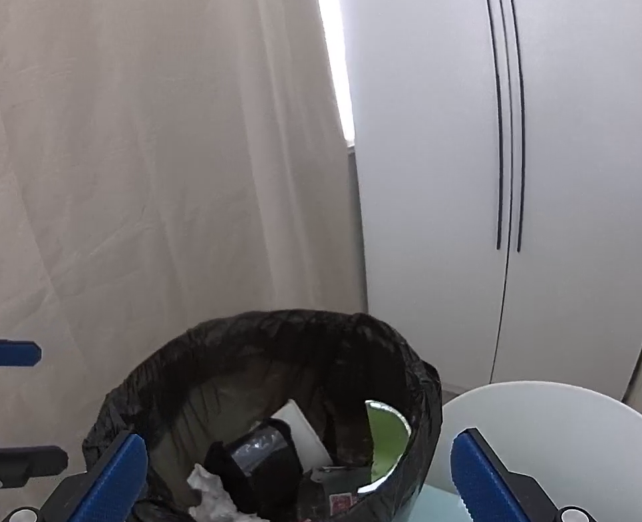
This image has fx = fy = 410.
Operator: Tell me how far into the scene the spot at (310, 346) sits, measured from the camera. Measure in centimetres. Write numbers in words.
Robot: Thirty-nine centimetres.
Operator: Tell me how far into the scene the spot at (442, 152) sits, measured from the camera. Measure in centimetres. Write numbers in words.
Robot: One hundred fourteen centimetres.
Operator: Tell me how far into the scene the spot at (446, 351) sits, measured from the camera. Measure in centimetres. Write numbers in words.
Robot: One hundred forty-two centimetres.
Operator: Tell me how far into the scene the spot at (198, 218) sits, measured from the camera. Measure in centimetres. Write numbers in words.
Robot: Eighty-two centimetres.
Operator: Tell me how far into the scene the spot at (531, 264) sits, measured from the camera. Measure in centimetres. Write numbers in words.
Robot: One hundred eleven centimetres.
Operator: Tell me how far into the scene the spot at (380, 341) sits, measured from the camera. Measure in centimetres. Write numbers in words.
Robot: Thirty-three centimetres.
